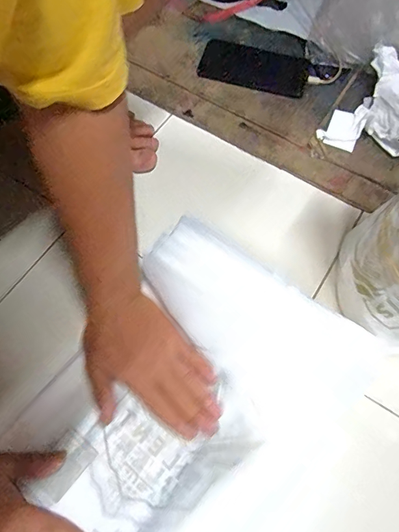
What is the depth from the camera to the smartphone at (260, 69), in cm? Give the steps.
Edge pixels: (201, 57), (307, 80)
Physical size parallel to the image plane: about 16.8 cm
Size in pixels = sqrt((307 - 201)^2 + (80 - 57)^2) = 108 px
Focal length: about 400 px
Depth = focal length * physical size / size in pixels = 400 * 16.8 / 108 = 62.2 cm
